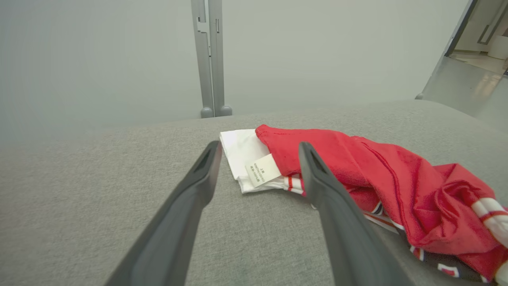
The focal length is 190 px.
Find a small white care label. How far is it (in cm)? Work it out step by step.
Location: (262, 171)
Edge pixels: (248, 177), (275, 164)
Size in pixels = √((275 − 248)² + (177 − 164)²) = 30 px
True size ≈ 3.1 cm
Depth = focal length × true size / size in pixels = 190 × 3.1 / 30 = 19.6 cm
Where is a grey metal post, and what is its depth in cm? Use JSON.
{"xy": [210, 60], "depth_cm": 57.3}
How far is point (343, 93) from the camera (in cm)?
77.9
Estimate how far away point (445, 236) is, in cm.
13.3
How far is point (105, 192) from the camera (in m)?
0.203
